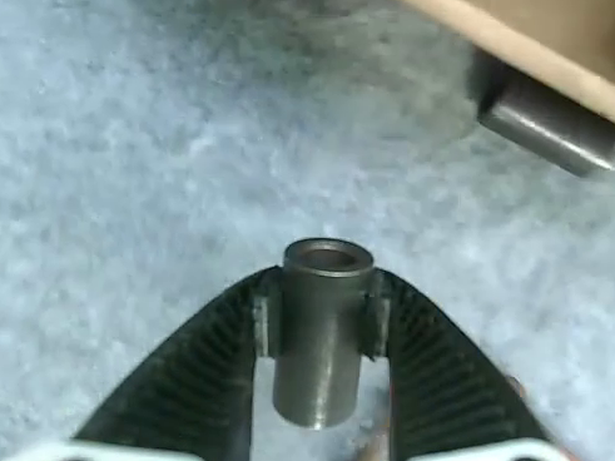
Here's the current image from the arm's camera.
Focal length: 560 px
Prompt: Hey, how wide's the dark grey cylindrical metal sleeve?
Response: About 0.016 m

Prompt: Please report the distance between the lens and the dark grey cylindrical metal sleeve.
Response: About 0.112 m

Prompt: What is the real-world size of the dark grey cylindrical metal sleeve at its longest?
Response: About 0.039 m

